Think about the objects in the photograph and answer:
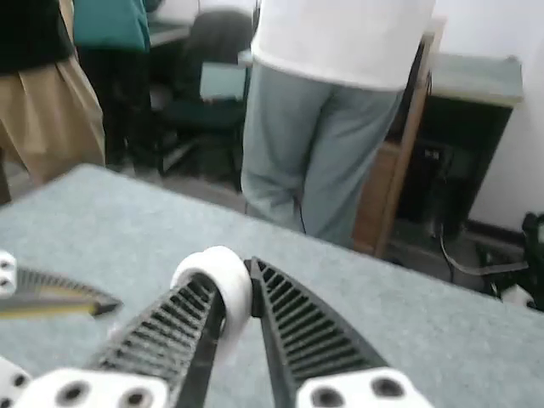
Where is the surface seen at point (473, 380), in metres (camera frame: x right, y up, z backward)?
(0.235, -0.207, -0.442)

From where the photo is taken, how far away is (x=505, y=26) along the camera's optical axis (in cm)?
135.1

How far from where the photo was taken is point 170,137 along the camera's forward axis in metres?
2.045

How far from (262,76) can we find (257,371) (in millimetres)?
633

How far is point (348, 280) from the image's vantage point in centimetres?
56.1

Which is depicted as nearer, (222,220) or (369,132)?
(222,220)

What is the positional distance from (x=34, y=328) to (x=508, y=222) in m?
1.705

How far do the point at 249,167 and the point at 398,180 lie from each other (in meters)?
0.593

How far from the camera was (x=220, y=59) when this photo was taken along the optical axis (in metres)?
1.843

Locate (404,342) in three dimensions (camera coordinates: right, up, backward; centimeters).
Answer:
(16.9, -17.8, -48.0)

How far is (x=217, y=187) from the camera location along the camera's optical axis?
1.910 m

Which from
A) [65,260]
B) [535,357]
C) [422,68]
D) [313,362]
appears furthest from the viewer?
[422,68]

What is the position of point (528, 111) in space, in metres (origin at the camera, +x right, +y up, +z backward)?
(0.930, 0.313, -1.379)

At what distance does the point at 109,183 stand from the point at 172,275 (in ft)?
0.979

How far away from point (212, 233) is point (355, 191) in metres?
0.487

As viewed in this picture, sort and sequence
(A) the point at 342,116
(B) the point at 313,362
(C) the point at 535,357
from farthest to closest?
1. (A) the point at 342,116
2. (C) the point at 535,357
3. (B) the point at 313,362

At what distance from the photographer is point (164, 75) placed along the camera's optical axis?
2020 millimetres

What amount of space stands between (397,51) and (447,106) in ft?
2.249

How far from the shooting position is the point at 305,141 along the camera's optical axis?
3.069 feet

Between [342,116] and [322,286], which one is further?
[342,116]

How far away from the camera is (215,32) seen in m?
1.794

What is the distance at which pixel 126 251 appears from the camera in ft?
1.984

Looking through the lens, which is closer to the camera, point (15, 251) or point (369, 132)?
point (15, 251)
